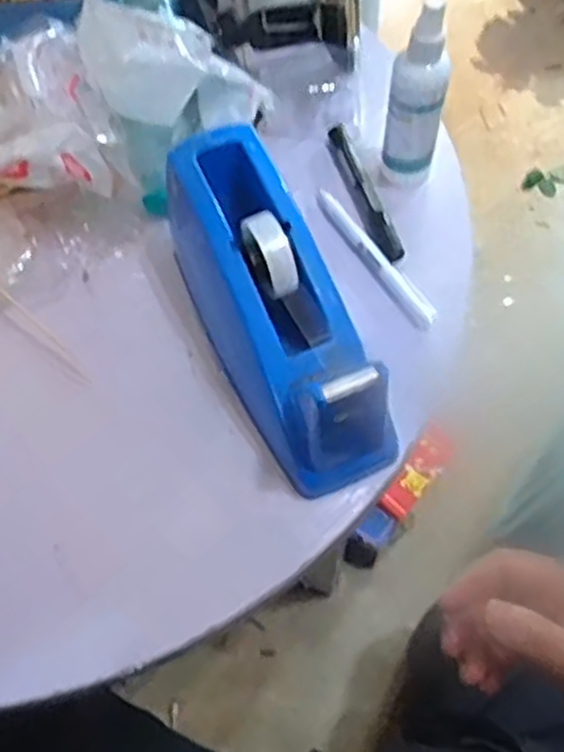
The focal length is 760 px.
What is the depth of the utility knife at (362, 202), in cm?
56.1
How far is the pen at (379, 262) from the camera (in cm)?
53.9
